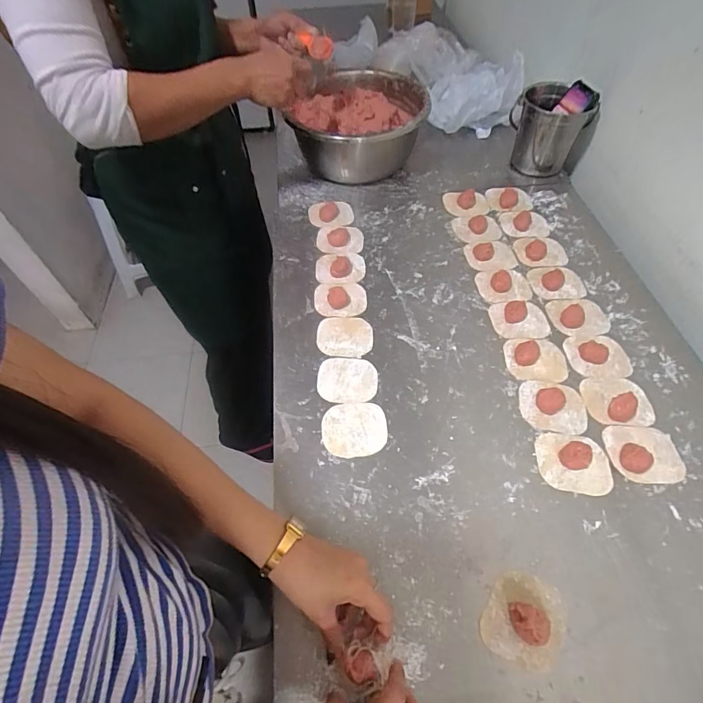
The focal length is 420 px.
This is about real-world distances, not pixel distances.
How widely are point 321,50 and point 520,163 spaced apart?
44.4 centimetres

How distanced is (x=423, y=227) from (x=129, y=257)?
1.36 m

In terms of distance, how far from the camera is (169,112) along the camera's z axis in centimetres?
60.4

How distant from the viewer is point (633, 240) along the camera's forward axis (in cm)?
75.5

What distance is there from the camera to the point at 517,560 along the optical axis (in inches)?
17.58

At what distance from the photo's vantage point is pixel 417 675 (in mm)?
395

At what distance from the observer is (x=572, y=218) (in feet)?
2.49

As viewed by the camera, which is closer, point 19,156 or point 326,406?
point 326,406

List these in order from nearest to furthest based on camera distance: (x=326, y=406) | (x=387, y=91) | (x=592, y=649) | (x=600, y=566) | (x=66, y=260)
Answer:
(x=592, y=649) → (x=600, y=566) → (x=326, y=406) → (x=387, y=91) → (x=66, y=260)

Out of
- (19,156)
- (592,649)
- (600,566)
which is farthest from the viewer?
(19,156)

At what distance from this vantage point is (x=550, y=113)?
75.7cm

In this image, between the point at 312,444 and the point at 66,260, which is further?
the point at 66,260

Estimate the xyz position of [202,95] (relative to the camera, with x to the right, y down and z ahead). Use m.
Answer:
(-0.210, -0.361, 0.588)

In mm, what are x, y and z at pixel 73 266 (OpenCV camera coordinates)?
(-1123, -342, 1686)

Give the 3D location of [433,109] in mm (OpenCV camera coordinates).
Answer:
(178, -526, 905)

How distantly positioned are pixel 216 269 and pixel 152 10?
43.9 centimetres

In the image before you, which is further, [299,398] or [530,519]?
[299,398]

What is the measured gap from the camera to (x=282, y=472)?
0.51 metres

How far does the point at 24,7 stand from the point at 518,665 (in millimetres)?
913

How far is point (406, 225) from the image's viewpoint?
2.533 feet

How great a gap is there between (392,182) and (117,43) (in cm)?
49.8

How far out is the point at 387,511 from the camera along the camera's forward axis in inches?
18.93

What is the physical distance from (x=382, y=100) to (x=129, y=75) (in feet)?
1.55
